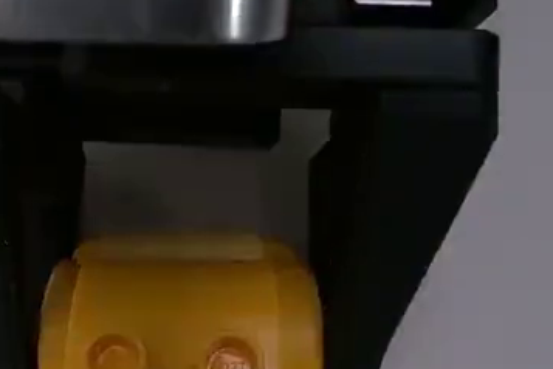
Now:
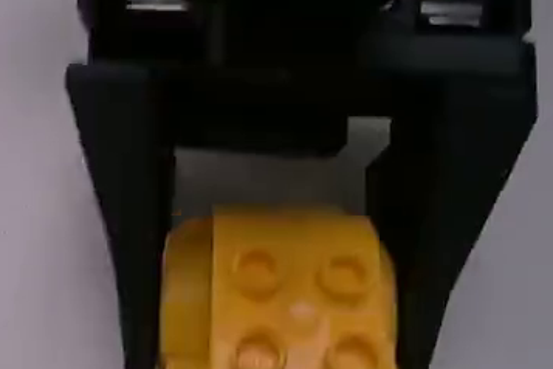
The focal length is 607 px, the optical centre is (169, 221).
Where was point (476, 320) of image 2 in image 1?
out of view
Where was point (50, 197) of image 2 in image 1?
out of view
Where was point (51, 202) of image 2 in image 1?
out of view
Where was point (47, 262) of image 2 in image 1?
out of view
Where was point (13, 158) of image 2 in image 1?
out of view
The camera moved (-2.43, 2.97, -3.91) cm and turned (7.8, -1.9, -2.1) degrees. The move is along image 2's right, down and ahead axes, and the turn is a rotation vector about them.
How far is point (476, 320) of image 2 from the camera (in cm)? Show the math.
Match in image 1: out of view, so can't triangulate
Depth by eye ≈ 16.9 cm
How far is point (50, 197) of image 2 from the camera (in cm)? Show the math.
Match in image 1: out of view, so can't triangulate
Depth by eye ≈ 20.2 cm
